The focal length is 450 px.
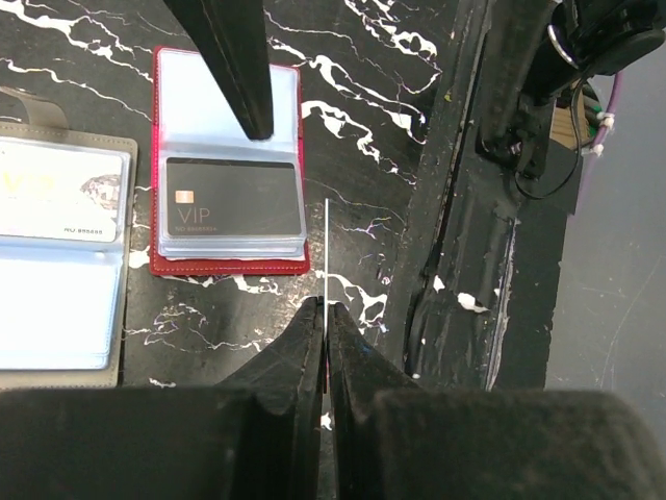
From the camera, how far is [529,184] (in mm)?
406

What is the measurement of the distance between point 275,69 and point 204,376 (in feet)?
0.701

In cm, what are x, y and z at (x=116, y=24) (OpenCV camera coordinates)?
(-15.0, -15.5, 30.8)

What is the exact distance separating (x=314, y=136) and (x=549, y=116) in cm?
23.8

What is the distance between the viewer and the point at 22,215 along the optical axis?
256mm

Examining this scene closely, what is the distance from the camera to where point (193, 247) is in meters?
0.281

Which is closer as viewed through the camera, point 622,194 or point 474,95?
point 474,95

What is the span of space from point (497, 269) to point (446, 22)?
0.230m

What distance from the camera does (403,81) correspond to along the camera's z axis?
1.253ft

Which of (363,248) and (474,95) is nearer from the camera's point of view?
(363,248)

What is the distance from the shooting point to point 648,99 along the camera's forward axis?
49.0 cm

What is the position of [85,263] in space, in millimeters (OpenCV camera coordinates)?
(-144, 8, 261)

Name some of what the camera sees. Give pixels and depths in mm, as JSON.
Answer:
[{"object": "thin card", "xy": [326, 250], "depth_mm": 320}, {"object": "dark VIP card", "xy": [234, 198], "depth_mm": 297}, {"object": "grey card holder", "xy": [14, 313], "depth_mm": 237}, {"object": "open red card holder", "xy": [201, 115], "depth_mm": 298}]

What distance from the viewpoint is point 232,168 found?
0.302 meters

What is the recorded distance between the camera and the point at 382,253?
1.126 ft

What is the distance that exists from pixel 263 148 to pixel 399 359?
182 mm

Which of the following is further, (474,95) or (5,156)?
(474,95)

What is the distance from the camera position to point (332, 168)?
34.3 centimetres
